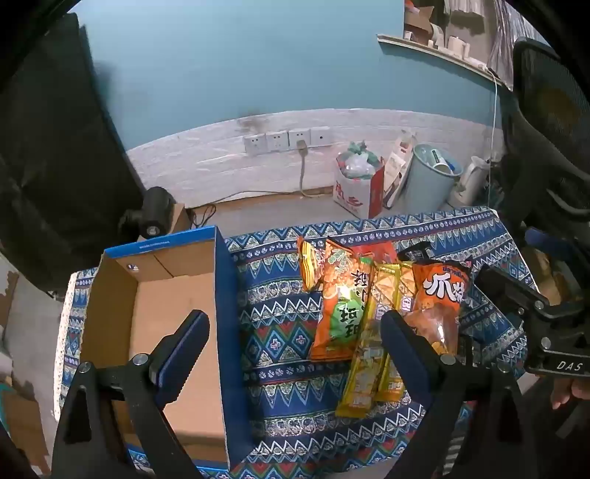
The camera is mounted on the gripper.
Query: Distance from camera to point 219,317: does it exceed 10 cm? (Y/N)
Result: Y
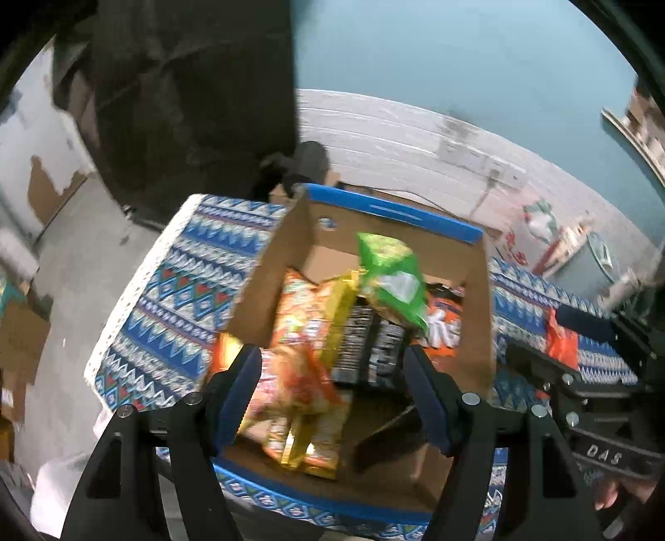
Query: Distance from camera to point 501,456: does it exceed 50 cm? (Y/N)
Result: N
